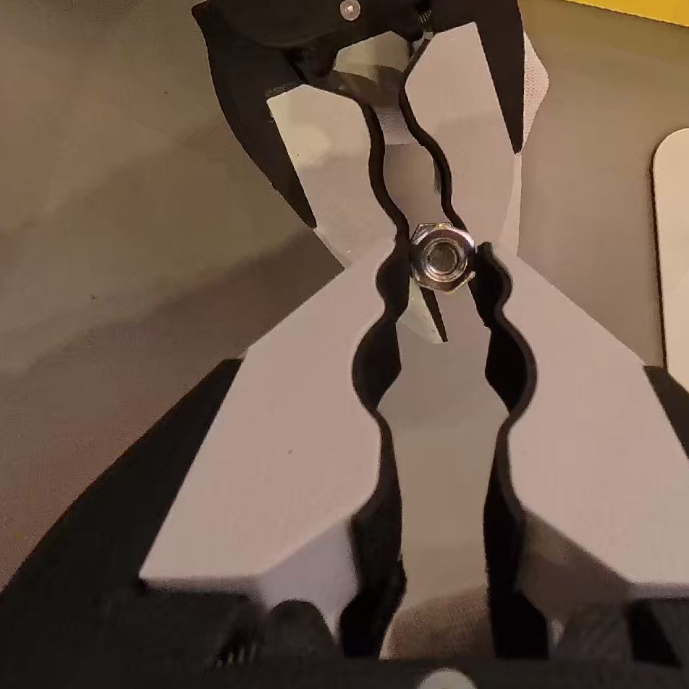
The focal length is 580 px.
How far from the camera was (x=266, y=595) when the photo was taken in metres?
0.067

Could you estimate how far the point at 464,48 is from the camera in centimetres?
16.3

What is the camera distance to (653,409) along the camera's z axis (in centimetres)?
8.0

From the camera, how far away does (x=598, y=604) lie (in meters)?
0.063

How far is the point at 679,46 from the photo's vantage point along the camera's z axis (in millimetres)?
310

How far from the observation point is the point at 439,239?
0.476ft

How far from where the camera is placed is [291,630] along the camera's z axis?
0.204 feet
